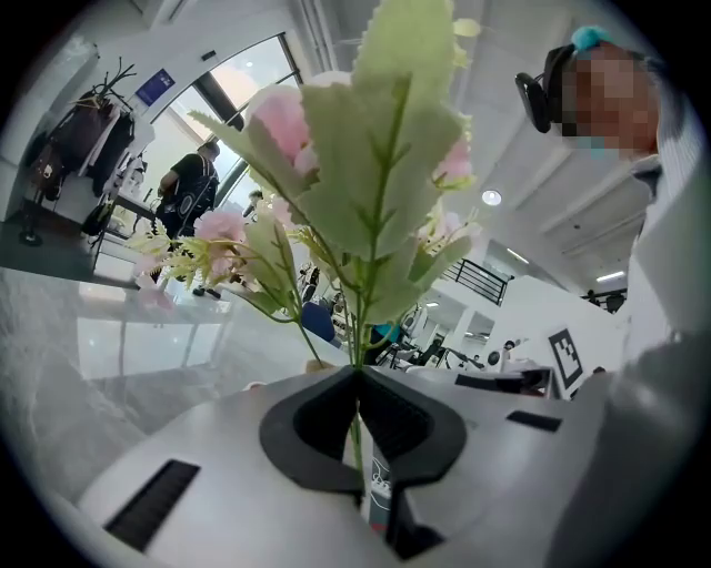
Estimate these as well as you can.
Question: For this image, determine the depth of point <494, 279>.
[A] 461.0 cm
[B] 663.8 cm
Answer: A

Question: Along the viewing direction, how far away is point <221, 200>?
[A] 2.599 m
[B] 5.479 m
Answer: A

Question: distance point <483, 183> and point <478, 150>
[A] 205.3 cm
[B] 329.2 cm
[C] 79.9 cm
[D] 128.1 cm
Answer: D

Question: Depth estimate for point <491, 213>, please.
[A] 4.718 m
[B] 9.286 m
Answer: A

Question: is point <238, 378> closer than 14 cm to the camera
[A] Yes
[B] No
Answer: B

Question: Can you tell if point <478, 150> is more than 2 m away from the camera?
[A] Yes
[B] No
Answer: A

